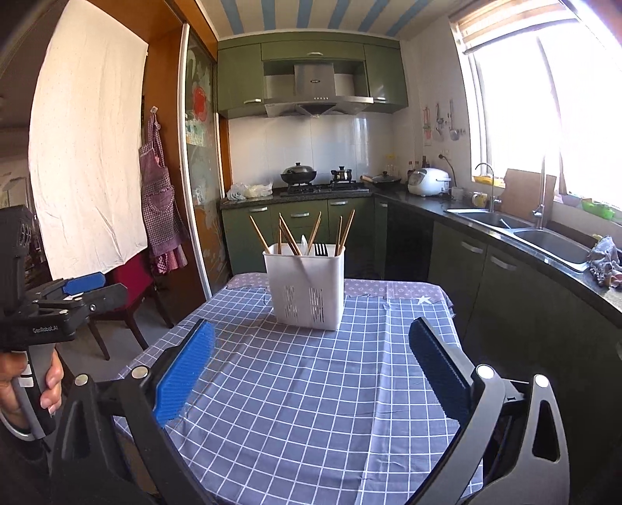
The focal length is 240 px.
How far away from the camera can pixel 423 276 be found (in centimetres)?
126.6

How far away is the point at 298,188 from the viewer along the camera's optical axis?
2074mm

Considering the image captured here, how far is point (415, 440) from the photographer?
211mm

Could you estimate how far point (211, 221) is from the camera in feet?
5.45

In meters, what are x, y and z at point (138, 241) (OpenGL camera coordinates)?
(-0.971, 0.085, -1.109)

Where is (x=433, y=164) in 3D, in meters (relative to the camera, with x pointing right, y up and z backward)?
(1.063, 0.788, -1.748)

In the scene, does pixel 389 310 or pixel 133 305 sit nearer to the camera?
pixel 389 310

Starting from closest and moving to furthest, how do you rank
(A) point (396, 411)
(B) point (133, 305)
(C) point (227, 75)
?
(A) point (396, 411)
(B) point (133, 305)
(C) point (227, 75)

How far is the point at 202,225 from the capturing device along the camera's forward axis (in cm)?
147.6

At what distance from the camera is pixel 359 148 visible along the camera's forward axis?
2.26 m

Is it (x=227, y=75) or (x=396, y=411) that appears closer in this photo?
(x=396, y=411)

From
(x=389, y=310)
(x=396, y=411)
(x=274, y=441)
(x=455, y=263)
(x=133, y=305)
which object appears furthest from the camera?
(x=133, y=305)

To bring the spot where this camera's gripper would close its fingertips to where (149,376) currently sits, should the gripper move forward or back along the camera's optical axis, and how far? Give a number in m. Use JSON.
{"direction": "back", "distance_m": 0.066}

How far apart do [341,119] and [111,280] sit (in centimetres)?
239.4

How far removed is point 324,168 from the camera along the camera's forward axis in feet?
7.52

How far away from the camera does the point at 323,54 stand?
1.56m

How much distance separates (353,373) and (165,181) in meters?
1.36

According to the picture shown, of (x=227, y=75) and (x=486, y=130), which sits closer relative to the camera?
(x=486, y=130)

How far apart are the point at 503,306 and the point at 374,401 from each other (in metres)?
0.69

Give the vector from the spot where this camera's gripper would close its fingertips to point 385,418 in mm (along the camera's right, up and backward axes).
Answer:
(100, -179, -126)

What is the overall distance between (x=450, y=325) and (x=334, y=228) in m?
1.62

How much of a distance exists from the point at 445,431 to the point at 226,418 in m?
0.30

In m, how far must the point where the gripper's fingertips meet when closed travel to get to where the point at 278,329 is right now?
0.36

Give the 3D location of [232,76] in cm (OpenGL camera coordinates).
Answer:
(-66.4, 156.6, -156.8)

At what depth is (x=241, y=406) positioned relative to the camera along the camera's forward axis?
0.948ft

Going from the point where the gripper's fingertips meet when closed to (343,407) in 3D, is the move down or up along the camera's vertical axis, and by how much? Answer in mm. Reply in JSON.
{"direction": "down", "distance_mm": 173}

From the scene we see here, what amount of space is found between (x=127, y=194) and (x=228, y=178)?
4.055 feet
